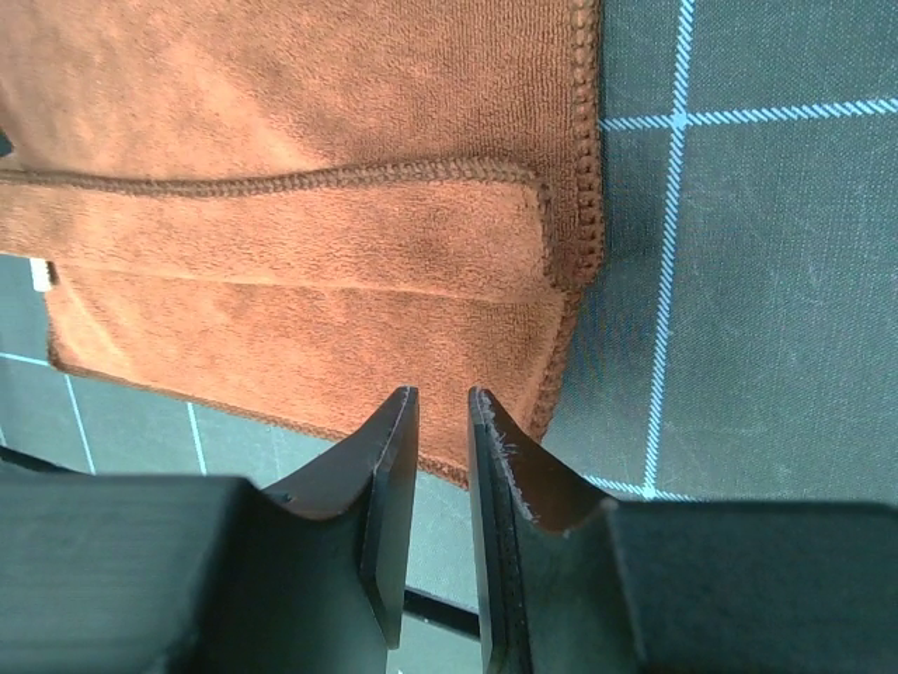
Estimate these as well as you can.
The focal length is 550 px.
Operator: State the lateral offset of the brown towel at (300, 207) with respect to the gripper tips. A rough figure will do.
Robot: 0.05 m to the left
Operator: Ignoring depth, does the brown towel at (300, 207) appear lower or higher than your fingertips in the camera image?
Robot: higher
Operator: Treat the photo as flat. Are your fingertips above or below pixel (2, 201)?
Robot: below
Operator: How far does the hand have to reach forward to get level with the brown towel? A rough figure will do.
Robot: 0.07 m
